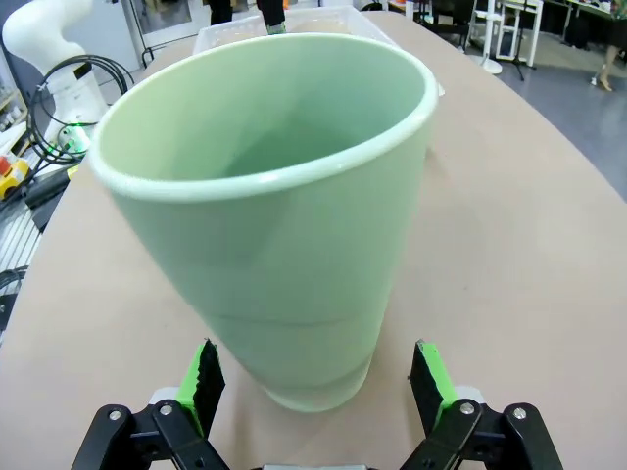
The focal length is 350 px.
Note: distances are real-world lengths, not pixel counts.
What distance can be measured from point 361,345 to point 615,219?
0.960 feet

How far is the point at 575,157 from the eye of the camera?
307 mm

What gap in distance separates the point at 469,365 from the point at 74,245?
1.110ft

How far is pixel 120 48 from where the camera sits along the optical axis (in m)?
3.019

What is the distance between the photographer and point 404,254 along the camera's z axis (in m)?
0.243

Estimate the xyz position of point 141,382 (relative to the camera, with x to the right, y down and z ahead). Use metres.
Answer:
(-0.109, 0.085, 0.194)

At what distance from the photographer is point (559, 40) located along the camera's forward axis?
3.371m

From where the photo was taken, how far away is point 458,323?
0.667 ft

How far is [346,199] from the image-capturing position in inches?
2.48

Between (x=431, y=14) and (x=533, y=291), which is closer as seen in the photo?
(x=533, y=291)

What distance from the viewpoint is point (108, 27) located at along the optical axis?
9.162 feet

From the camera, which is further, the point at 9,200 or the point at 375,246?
the point at 9,200

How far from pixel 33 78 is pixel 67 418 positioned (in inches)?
202.33

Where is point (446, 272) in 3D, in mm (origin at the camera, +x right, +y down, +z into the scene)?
(89, 18, 230)

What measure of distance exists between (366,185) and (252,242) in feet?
0.077

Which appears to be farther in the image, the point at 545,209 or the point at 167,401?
the point at 545,209

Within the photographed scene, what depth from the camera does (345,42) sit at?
9.8 centimetres
